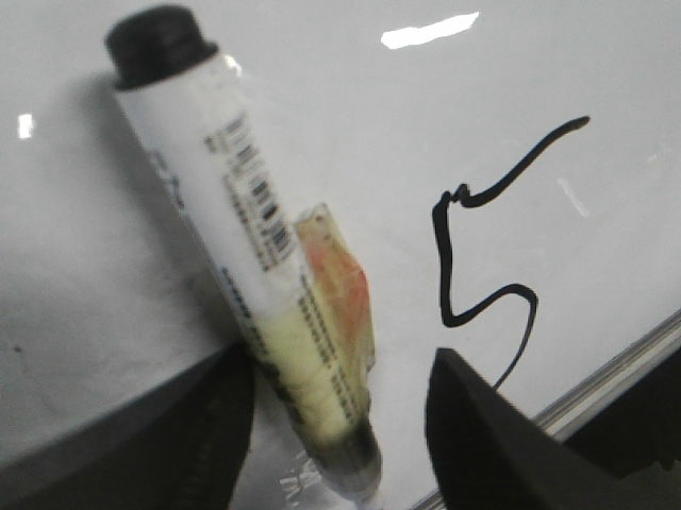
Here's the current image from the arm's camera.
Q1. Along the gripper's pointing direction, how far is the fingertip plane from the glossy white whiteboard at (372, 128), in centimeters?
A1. 1.7 cm

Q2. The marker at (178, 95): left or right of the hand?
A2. Left

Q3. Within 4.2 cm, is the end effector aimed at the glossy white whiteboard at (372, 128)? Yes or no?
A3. No

